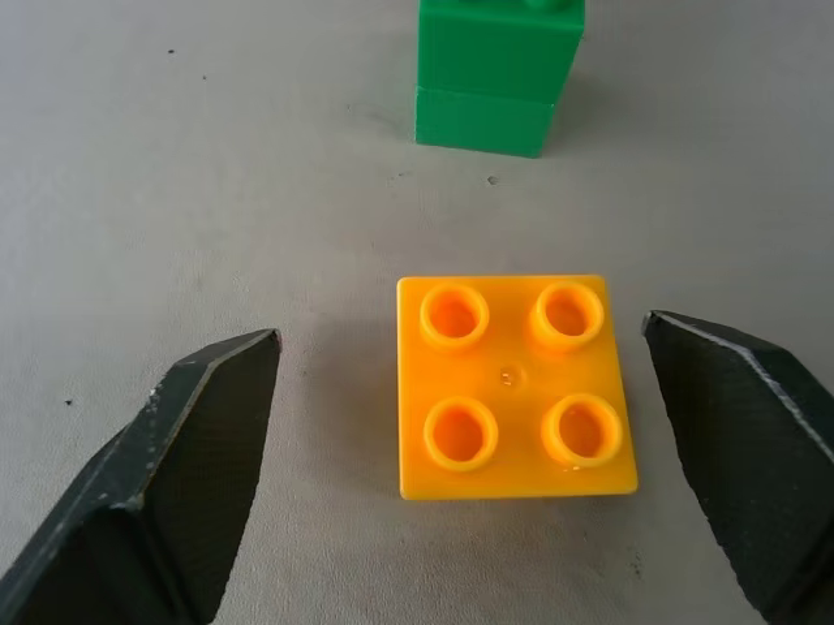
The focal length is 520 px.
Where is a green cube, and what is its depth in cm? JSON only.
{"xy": [495, 73], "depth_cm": 10.7}
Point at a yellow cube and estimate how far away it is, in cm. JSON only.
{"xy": [516, 387], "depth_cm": 8.6}
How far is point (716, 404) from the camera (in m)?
0.076
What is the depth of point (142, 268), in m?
0.117
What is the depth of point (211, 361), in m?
0.073
